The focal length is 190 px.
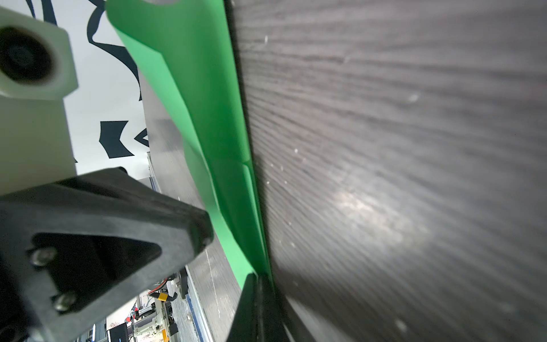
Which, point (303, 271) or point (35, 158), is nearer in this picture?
point (303, 271)

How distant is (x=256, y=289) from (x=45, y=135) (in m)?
0.131

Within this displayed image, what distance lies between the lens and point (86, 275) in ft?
0.298

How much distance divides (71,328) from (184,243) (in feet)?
0.216

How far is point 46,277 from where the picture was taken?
3.10 inches

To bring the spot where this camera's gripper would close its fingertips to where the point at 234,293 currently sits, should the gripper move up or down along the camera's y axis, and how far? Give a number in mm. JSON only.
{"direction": "down", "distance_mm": 30}

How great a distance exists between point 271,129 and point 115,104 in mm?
584

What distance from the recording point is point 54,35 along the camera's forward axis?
0.088 meters

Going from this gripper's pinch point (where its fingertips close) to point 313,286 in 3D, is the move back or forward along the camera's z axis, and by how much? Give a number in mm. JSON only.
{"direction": "back", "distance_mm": 28}

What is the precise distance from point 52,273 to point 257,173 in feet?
0.311

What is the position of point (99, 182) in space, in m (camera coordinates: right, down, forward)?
(-0.086, 0.005, 0.101)

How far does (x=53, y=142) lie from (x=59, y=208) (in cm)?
5.6

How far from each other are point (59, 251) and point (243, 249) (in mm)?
79

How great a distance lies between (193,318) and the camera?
0.298 m

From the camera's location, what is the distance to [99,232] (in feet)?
0.252

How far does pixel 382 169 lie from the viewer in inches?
1.65

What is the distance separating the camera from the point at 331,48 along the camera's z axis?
4.7 centimetres

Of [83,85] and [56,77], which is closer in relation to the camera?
[56,77]

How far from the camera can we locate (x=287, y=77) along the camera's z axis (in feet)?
0.197

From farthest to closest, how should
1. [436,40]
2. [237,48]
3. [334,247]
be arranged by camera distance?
[237,48] → [334,247] → [436,40]

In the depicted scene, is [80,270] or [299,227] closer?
[299,227]

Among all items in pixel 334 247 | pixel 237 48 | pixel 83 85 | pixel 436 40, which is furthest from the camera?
pixel 83 85

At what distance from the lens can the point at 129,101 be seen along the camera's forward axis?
501mm

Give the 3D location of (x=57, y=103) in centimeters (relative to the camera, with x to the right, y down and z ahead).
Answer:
(-11.0, -3.5, 10.2)

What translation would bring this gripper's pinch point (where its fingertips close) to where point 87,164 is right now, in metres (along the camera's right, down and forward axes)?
(-0.468, -0.072, 0.419)

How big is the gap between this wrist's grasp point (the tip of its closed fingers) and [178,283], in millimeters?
287

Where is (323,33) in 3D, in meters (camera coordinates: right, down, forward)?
(0.015, -0.033, 0.048)
